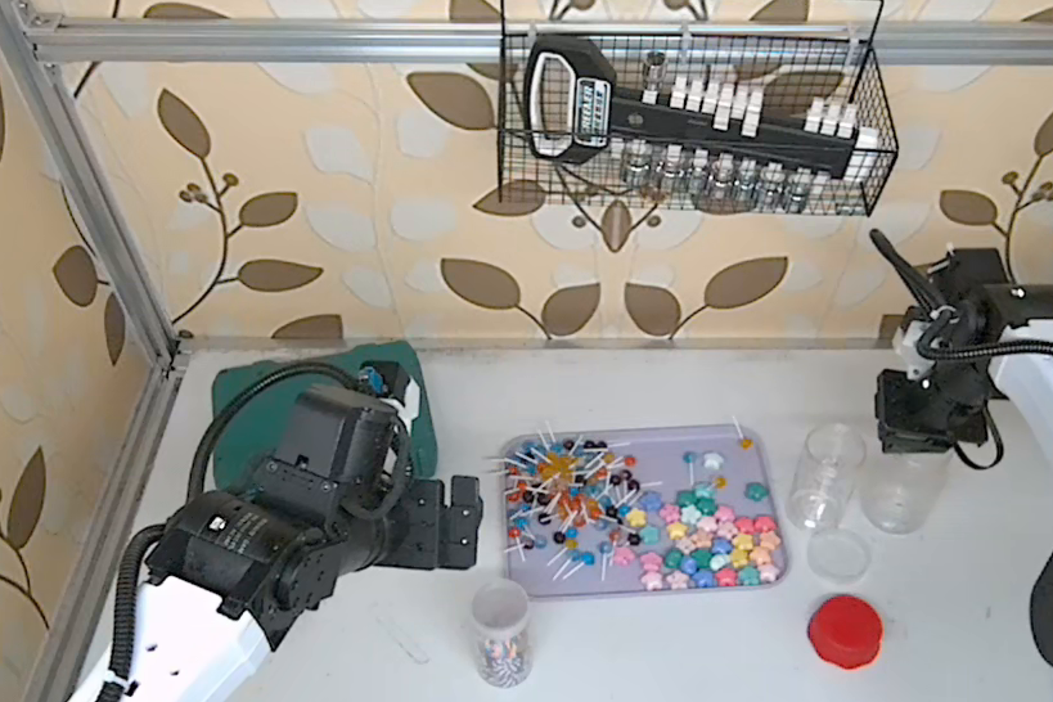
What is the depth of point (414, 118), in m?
1.013
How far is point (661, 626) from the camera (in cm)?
98.6
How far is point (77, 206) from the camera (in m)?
1.071
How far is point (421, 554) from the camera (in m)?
0.671
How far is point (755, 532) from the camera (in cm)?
103.1
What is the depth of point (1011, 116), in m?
1.017
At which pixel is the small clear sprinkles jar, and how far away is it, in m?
(500, 611), 0.881 m
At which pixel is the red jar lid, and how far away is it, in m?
(842, 629), 0.960 m
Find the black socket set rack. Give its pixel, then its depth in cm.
(687, 142), 87.6 cm
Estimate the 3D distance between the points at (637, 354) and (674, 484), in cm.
22.1
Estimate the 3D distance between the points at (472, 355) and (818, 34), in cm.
55.1
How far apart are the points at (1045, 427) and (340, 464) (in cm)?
48.7
